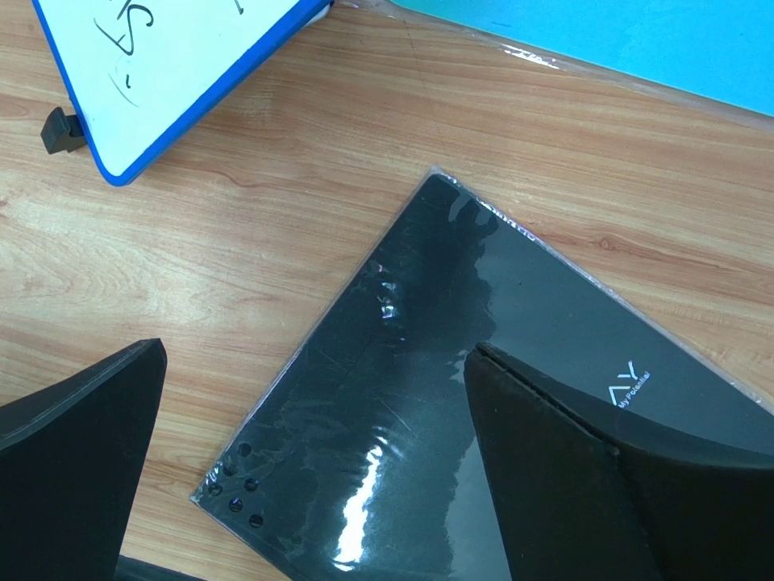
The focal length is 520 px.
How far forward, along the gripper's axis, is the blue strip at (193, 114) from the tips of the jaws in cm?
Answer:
Still 11.5 cm.
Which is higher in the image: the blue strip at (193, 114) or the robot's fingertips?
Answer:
The blue strip at (193, 114) is higher in the image.
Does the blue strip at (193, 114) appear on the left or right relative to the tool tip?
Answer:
Left, judging by the image.
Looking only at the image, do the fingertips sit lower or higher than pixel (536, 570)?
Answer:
In the image, the fingertips appear higher than pixel (536, 570).
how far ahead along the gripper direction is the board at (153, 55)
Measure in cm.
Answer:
That'd be 14.1 cm.
